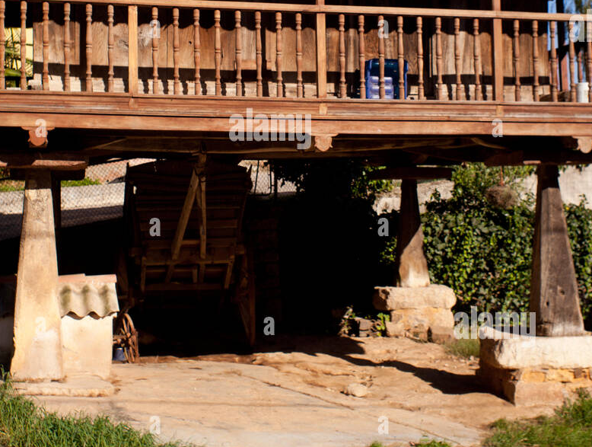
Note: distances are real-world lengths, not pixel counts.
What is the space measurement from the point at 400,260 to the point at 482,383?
3072mm

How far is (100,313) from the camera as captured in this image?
309 inches

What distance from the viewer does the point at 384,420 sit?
23.7ft

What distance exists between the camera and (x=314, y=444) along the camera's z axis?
6542mm

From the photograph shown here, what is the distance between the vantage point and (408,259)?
11.7 meters

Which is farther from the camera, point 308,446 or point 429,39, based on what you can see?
point 429,39

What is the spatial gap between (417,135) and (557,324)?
2.52m

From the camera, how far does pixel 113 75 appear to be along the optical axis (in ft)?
23.5

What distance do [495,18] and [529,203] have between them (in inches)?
245

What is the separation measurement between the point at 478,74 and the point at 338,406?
3439mm

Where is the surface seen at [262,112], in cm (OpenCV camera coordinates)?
(-29, -99, 706)

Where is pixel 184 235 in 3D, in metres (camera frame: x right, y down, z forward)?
(-1.37, 0.15, 9.87)

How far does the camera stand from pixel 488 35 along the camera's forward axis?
8.46 m

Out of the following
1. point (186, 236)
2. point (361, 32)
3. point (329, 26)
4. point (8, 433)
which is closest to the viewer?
point (8, 433)

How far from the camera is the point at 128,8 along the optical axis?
6643 mm

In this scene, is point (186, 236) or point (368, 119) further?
point (186, 236)

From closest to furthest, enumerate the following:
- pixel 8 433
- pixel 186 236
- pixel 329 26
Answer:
pixel 8 433 < pixel 329 26 < pixel 186 236

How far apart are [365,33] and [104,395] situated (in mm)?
4440

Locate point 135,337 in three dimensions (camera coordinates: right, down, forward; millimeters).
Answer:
(-1975, 1394, 9899)

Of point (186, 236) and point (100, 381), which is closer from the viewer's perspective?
point (100, 381)

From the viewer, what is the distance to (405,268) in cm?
1168

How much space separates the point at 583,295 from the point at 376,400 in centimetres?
547

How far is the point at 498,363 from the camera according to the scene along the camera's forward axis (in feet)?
27.6
